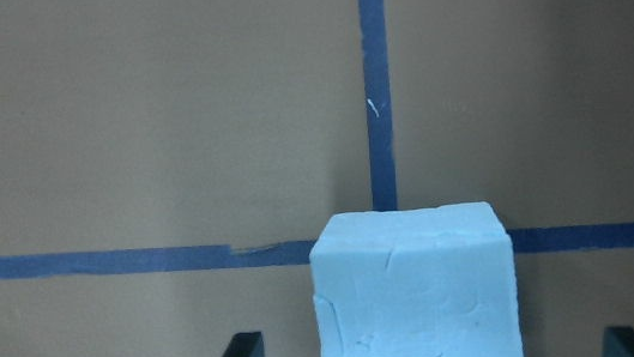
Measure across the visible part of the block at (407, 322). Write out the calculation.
Real size ≈ 5.8 cm
Endpoints: (318, 330), (517, 313)
Size in pixels = √((517 − 318)² + (330 − 313)²) = 200 px
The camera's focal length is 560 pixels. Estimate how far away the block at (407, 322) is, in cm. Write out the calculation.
Depth = focal length × real size ÷ size in pixels = 560 × 5.8 ÷ 200 = 16.2 cm
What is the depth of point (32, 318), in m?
0.232
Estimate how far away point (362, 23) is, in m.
0.217
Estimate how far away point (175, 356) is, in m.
0.230
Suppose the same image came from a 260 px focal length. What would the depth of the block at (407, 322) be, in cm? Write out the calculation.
Depth = focal length × real size ÷ size in pixels = 260 × 5.8 ÷ 200 = 7.5 cm
